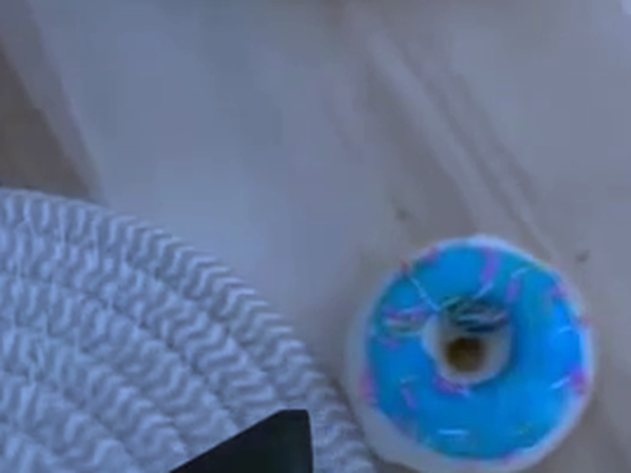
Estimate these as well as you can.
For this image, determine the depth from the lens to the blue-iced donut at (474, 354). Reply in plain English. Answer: 143 mm or so.
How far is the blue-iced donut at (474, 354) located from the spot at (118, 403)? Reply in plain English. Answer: Just about 71 mm.
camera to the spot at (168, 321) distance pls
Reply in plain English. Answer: 164 mm or so.
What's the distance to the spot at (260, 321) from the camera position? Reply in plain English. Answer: 162 mm from the camera.
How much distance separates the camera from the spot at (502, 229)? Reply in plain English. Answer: I'd estimate 169 mm.
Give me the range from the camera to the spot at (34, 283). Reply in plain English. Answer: Depth: 173 mm.
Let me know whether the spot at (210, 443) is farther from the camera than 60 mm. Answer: Yes
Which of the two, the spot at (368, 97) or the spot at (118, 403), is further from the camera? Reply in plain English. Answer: I think the spot at (368, 97).
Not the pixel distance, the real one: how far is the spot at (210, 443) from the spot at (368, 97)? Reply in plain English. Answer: That's roughly 89 mm.
